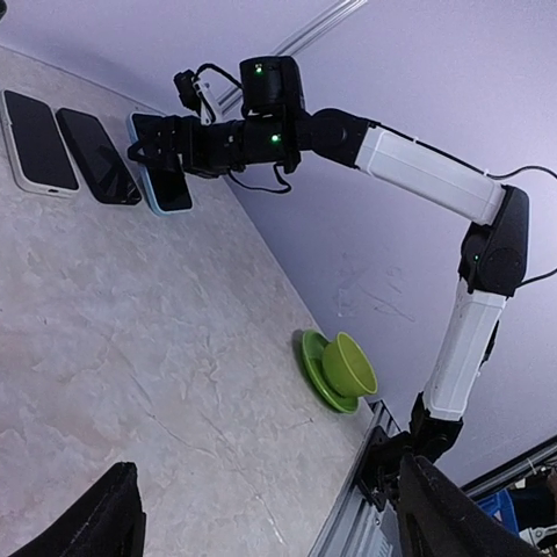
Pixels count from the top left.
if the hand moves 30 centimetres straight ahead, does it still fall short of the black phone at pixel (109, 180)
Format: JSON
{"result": true}
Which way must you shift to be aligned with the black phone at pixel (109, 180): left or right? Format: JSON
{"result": "left"}
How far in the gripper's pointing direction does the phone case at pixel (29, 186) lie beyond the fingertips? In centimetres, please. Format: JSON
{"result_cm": 27.0}
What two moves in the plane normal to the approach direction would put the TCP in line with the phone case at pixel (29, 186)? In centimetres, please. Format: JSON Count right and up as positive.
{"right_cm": -21.5, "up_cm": 2.0}
